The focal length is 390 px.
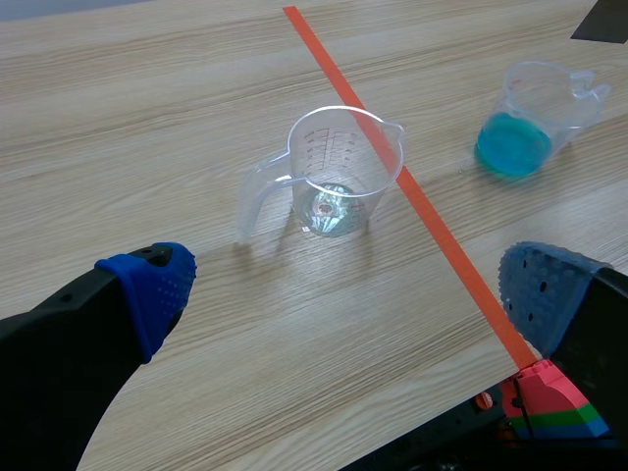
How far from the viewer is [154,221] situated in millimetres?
356

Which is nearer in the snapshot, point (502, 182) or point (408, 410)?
point (408, 410)

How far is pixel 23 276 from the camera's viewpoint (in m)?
0.319

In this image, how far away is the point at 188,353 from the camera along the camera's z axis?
0.996 ft

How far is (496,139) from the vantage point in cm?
39.9

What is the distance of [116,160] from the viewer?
0.384m

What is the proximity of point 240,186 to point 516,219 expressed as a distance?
28.4 cm

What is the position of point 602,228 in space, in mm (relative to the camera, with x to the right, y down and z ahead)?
(302, -16, 404)

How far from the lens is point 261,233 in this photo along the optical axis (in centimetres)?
36.1

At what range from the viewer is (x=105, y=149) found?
1.276 ft

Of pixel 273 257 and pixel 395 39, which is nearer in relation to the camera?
pixel 273 257

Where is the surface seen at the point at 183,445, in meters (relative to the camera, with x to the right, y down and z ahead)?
(-0.096, 0.146, 0.274)

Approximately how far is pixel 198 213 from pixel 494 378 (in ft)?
0.979

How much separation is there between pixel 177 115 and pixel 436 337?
1.149 feet

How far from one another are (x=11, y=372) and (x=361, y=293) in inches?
11.61

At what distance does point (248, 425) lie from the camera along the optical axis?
0.933ft

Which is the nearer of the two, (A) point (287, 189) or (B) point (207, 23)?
(A) point (287, 189)

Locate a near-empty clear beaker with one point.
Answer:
(339, 173)
